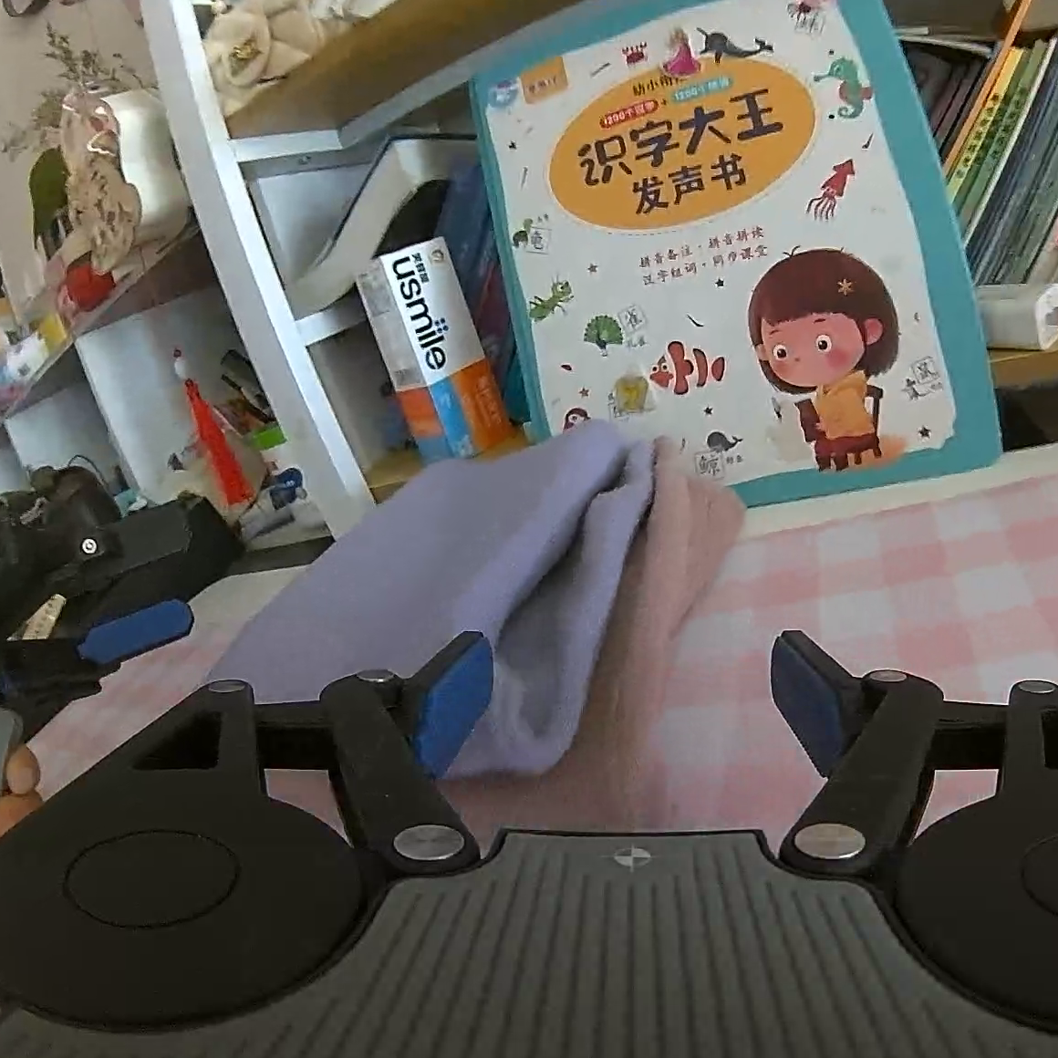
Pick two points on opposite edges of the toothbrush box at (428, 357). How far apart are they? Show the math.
True size ≈ 6.5 cm
Edge pixels: (388, 372), (479, 339)
Size in the image = sqrt((479 - 388)^2 + (372 - 339)^2) = 97 px
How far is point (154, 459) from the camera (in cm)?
68.9
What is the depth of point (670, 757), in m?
0.202
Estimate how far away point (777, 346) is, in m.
0.325
